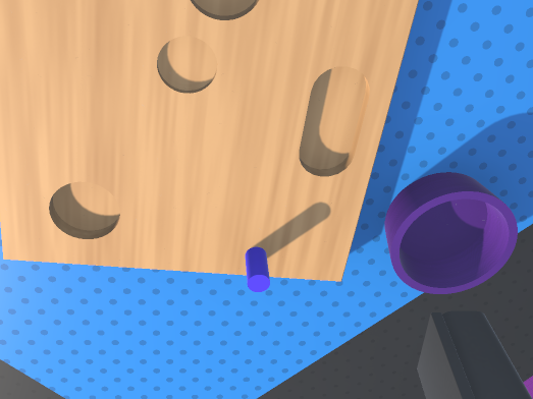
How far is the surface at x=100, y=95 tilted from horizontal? 0 degrees
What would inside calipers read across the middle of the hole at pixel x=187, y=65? 2.5 cm
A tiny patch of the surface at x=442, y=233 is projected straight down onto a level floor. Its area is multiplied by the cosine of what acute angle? 0 degrees
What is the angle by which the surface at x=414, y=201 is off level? 82 degrees
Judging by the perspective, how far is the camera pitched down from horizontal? 57 degrees
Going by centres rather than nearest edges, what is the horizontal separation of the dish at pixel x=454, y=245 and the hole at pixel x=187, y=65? 15.8 cm
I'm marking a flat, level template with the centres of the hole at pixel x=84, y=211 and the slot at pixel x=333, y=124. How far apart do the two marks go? 12.3 cm
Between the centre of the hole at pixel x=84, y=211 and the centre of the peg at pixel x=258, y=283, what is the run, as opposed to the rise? 8.6 cm
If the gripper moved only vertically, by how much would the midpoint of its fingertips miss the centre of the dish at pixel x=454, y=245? 14.5 cm
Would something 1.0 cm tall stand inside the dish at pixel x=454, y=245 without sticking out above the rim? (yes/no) Yes
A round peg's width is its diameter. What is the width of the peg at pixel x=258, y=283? 1.1 cm
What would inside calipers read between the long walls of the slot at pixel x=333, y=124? 2.6 cm
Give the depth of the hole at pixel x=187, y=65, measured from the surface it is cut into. 0.3 cm
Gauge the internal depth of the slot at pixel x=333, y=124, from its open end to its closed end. 0.7 cm
